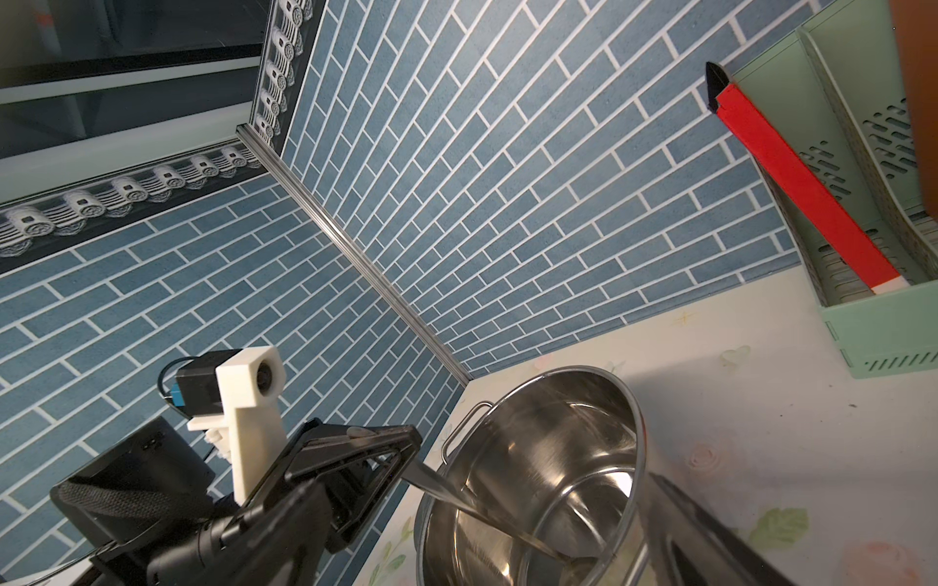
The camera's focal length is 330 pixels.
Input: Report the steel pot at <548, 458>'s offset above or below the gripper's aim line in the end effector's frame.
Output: Down by 298 mm
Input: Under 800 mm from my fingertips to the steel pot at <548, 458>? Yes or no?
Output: Yes
